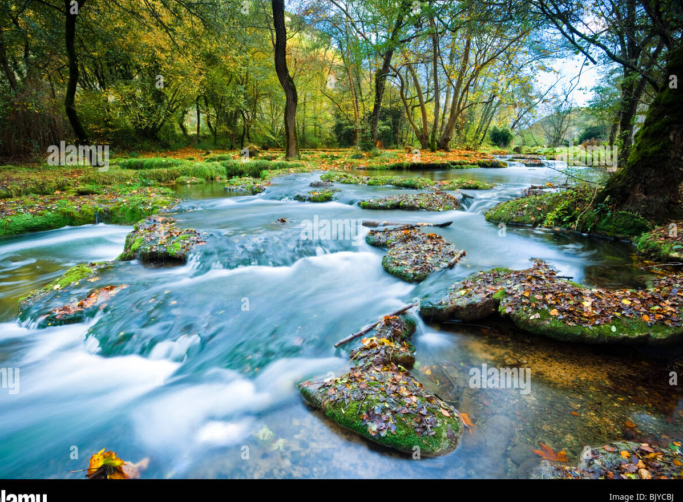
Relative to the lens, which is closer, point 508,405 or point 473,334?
point 508,405

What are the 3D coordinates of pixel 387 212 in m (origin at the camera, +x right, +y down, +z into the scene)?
(1.40, -1.17, 9.77)

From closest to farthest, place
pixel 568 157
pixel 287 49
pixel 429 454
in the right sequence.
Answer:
pixel 429 454 < pixel 568 157 < pixel 287 49

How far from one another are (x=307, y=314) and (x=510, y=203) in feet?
24.5

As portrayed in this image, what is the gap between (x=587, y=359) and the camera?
11.7 ft

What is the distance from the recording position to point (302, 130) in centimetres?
3719

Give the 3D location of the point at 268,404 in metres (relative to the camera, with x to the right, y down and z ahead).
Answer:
(-0.74, 1.54, 3.11)

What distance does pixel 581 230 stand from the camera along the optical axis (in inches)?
309

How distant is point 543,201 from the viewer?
8708mm

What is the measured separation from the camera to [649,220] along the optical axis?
21.8 ft

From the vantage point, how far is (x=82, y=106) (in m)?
17.8

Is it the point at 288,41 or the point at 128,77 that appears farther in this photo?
the point at 288,41

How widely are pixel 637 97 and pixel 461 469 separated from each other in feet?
35.0

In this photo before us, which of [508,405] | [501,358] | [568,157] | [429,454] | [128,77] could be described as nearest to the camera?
[429,454]

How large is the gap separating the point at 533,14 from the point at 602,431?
7.79m

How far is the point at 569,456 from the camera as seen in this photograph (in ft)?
8.05

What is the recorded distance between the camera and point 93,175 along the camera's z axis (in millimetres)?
11338

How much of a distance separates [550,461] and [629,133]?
10482mm

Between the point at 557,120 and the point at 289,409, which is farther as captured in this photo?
the point at 557,120

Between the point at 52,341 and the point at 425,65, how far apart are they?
31.5 meters

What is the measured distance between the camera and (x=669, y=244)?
573 cm

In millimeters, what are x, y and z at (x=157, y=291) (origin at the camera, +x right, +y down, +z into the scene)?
(-2968, 651, 4980)

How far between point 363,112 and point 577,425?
3243cm
